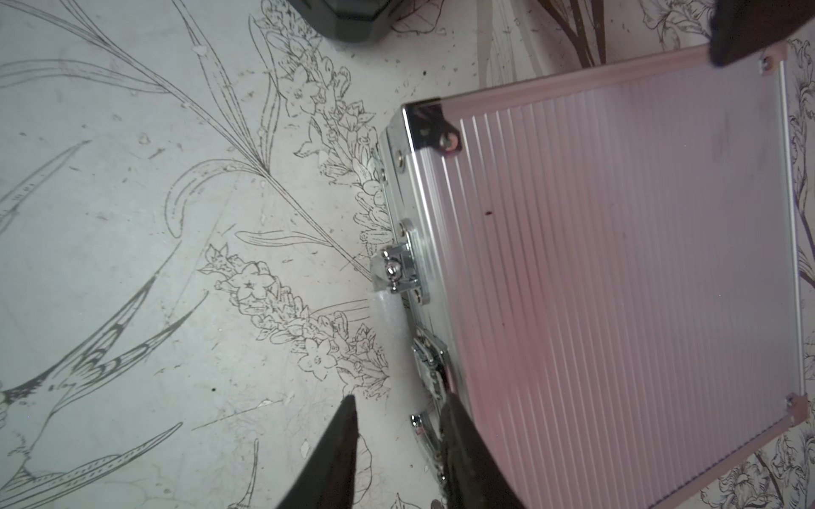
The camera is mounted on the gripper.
Input: How far laterally do the gripper fingers have to travel to be aligned with the smaller silvery-pink aluminium case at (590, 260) (metres)? Tell me briefly.
Output: Just about 0.081 m to the right.
Input: In the gripper's camera frame: up or down to point at the smaller silvery-pink aluminium case? Tell me briefly.
Output: Up, in its own frame.
Input: Would moving the gripper 0.03 m in its pointing direction leave it still before the smaller silvery-pink aluminium case? Write 1 for yes and 0 for no.
Output: 1
